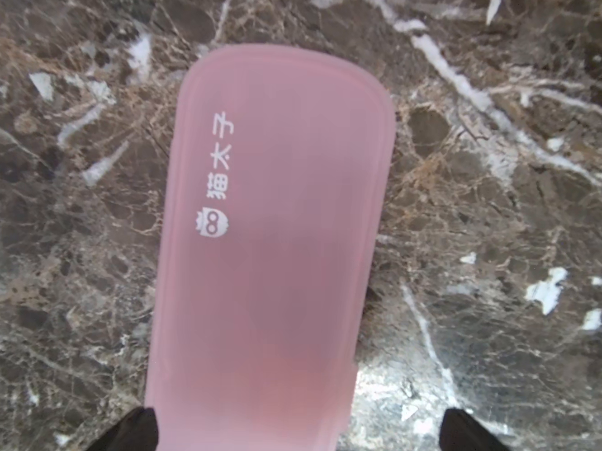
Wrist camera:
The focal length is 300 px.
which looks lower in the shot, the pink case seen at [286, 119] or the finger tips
The finger tips
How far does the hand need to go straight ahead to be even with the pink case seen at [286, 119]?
Around 47 millimetres
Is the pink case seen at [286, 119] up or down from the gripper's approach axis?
Up
